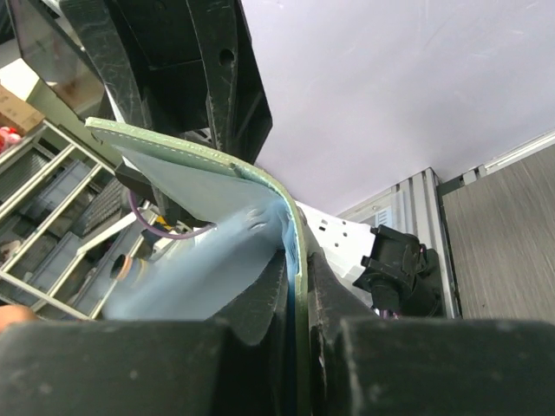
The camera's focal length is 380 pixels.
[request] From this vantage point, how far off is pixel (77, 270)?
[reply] The depth is 143.2 in.
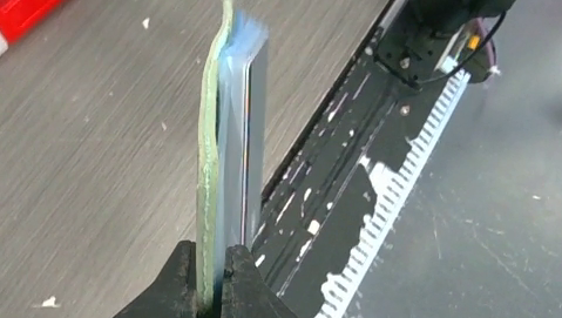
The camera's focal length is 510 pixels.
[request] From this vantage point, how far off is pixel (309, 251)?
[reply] The depth is 20.0 in.
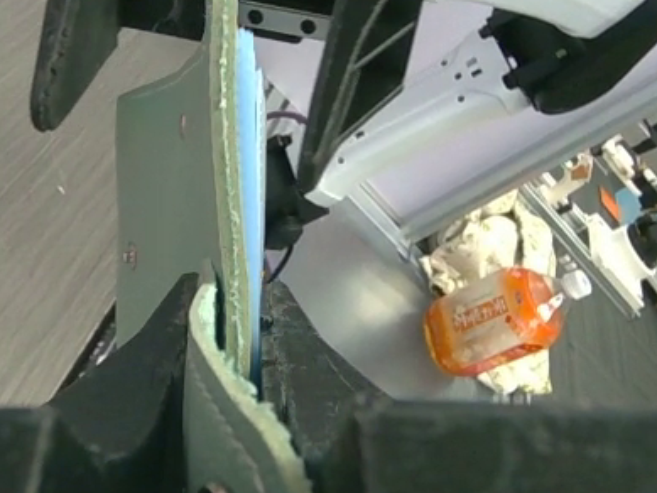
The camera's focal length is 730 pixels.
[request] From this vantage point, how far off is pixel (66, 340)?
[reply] The depth is 22.2 in.
